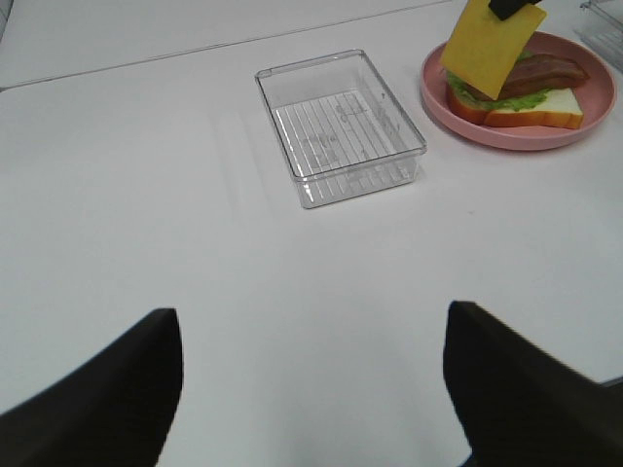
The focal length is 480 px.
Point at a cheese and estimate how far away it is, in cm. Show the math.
Pixel: (485, 44)
Edge pixels: (459, 19), (518, 55)
Apparent size = sqrt((518 - 459)^2 + (55 - 19)^2) = 69 px
Actual size ≈ 7.1 cm
Distance from the camera = focal length * actual size / apparent size = 480 * 7.1 / 69 = 49.4 cm
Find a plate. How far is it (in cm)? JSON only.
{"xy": [596, 96], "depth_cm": 54.0}
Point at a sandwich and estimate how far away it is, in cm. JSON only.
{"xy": [537, 96], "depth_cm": 52.8}
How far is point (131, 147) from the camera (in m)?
0.557
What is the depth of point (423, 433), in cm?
33.5
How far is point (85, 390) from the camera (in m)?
0.081
